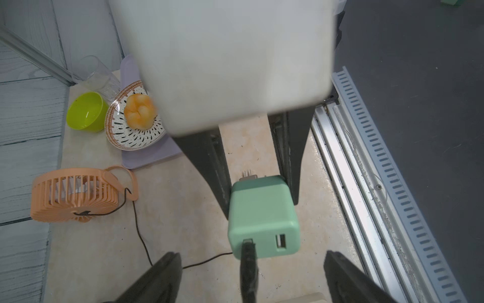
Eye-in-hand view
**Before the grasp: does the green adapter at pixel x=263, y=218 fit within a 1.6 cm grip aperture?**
no

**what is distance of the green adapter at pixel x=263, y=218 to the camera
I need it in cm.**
9.3

